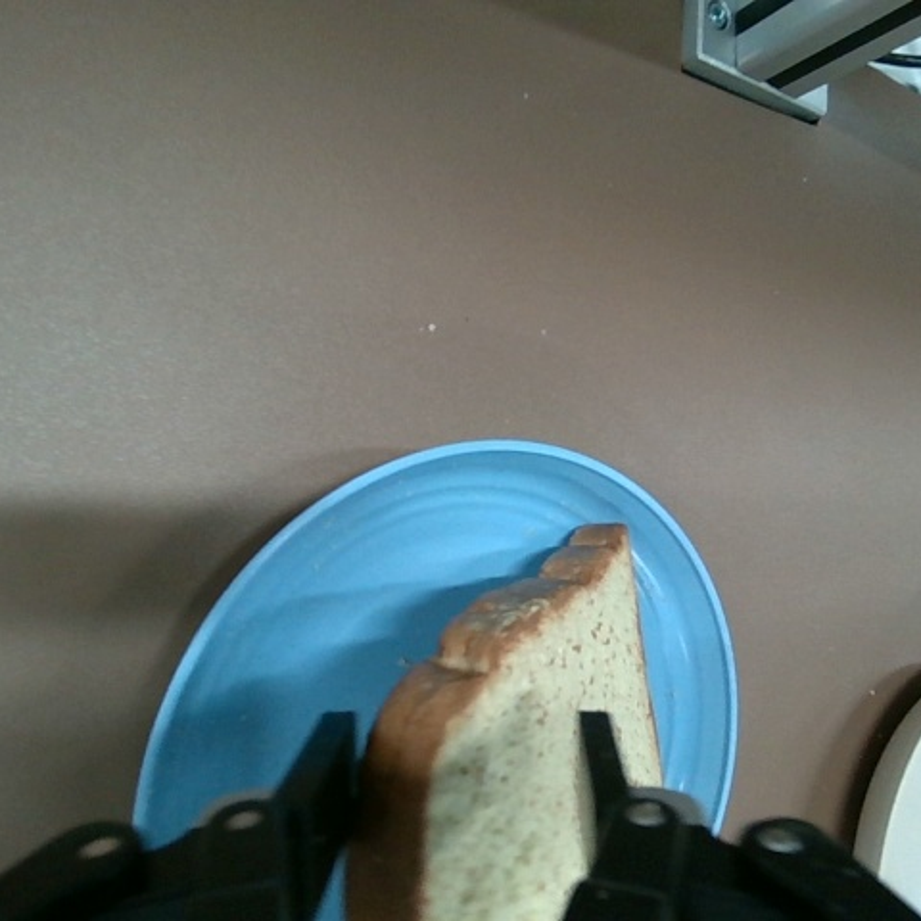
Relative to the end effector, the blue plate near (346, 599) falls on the left.
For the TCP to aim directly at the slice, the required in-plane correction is 0.3 centimetres to the right and 1.0 centimetres down.
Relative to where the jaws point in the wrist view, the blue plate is 1.8 centimetres up.
